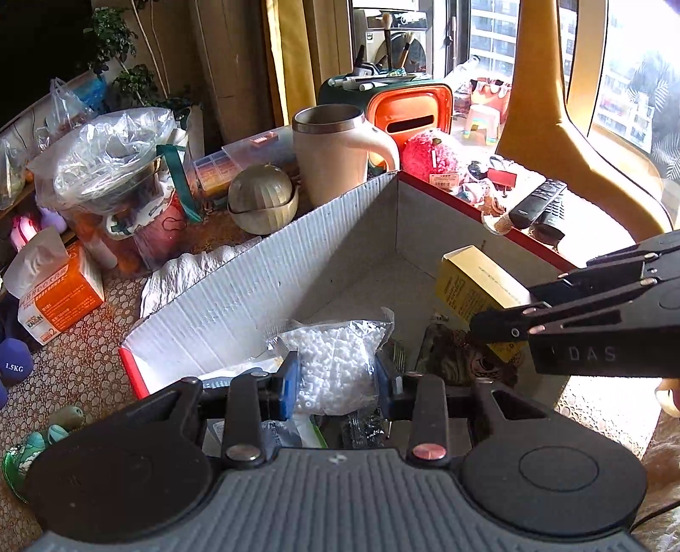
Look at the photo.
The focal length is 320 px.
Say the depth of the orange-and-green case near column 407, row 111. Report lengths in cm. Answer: 41.9 centimetres or so.
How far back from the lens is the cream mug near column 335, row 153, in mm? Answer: It's about 346 millimetres away.
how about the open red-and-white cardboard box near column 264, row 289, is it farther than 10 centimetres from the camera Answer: yes
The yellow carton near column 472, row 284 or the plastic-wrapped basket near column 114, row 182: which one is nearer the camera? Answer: The yellow carton is nearer.
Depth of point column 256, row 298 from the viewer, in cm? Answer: It's roughly 24.6 centimetres from the lens.
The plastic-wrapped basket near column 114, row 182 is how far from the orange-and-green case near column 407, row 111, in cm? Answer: 40.6 centimetres or so.
